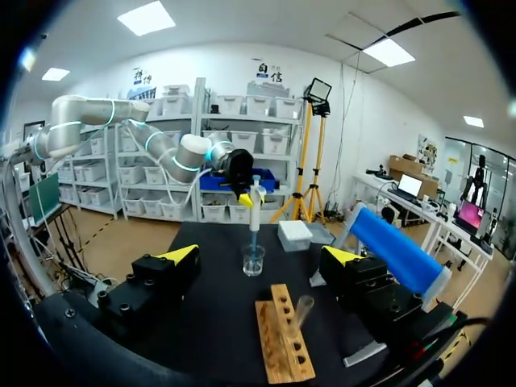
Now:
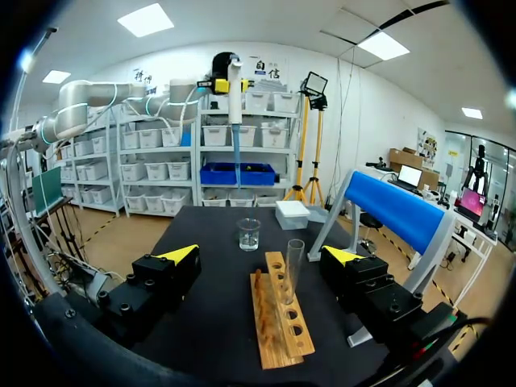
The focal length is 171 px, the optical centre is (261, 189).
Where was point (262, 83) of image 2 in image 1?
[264, 86]
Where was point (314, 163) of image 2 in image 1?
[315, 170]
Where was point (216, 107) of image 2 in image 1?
[217, 111]
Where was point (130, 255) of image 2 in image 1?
[128, 260]
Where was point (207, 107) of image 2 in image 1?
[208, 111]
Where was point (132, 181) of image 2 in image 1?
[130, 184]
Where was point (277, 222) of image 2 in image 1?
[280, 243]
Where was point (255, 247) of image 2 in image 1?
[260, 271]
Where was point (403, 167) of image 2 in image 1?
[403, 176]
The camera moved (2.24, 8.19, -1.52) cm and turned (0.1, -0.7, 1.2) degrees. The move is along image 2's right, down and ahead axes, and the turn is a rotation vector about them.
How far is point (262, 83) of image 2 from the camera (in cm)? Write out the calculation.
Match in image 1: (264, 86)
Lens distortion: too large to triangulate
Estimated depth ≈ 207.3 cm
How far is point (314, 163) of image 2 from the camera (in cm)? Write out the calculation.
Match in image 1: (315, 170)
Lens distortion: small
Corrected for the turn = (315, 170) rotated by (-0.1, 0.7, -1.2) degrees = (317, 169)
Shift in y = 169 - 163 = 6 px, too small to triangulate
Estimated depth ≈ 202.2 cm
